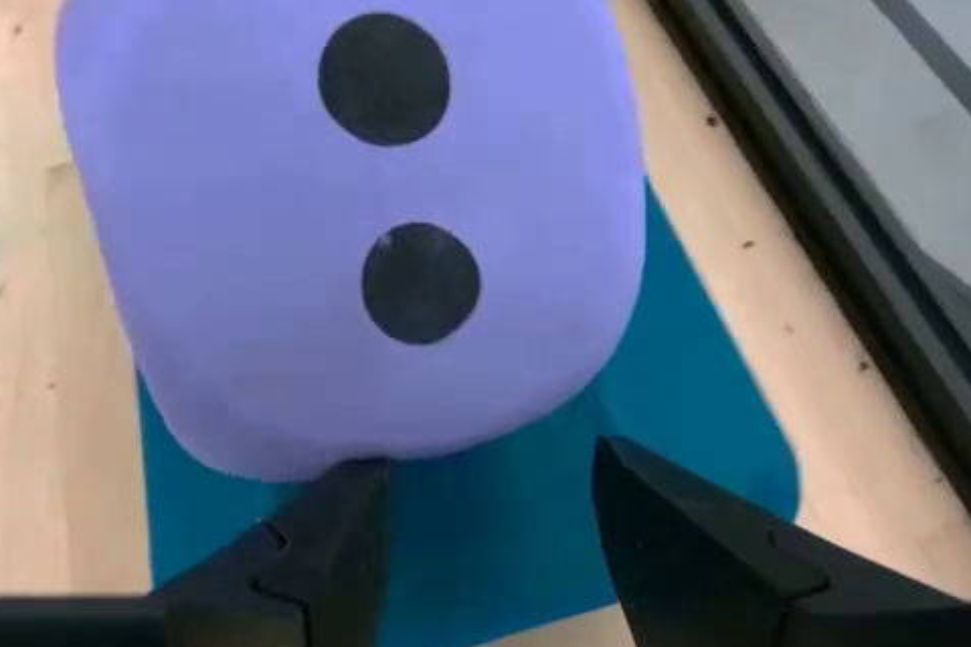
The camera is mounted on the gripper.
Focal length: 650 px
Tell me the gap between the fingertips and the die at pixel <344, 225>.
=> 1.9 inches
